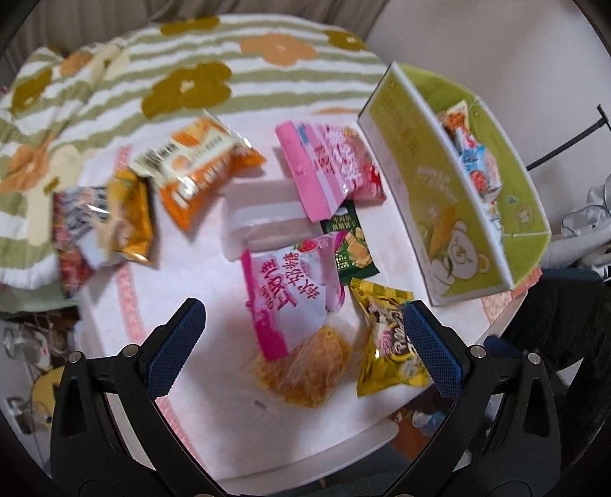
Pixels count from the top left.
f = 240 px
When the striped floral bed near (183, 88) and the green box near (424, 172) are compared by camera distance, the farther is the striped floral bed.
The estimated depth of the white tissue pack near (267, 218) from the camera is 22 cm.
In this image, the depth of the pink packet near (328, 168) is roughly 23 cm.
The camera is separated from the white table near (214, 401) by 17 cm.
The spot at (408, 129) and the pink-and-white packet near (290, 294) sit about 23 cm from each other.
Along the camera's viewing axis, the spot at (211, 361) is 19 cm out.
